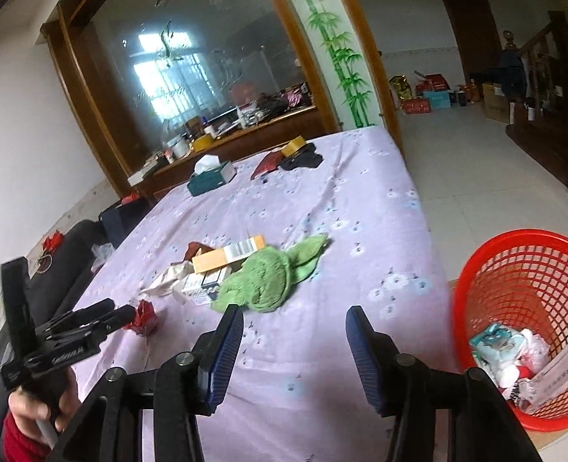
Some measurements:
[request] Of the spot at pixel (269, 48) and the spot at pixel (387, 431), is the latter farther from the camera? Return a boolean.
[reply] false
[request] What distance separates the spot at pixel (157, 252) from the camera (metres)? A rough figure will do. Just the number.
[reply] 0.5
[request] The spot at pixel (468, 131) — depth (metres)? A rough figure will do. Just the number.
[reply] 2.1
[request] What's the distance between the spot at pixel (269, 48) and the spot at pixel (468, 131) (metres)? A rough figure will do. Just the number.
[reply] 2.6
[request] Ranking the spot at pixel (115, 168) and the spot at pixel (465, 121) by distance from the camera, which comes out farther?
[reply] spot at pixel (465, 121)
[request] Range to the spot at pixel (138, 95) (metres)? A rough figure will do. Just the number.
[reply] 1.2
